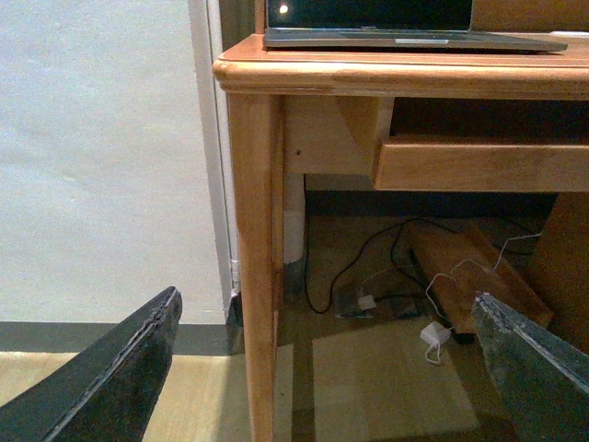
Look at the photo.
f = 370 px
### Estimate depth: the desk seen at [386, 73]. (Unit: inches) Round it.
11

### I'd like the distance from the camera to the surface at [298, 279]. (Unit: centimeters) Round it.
111

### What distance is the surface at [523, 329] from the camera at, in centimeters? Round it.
8

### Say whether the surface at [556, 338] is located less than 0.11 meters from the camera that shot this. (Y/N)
Y

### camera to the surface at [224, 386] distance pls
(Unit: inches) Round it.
34

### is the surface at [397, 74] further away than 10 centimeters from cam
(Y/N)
Y

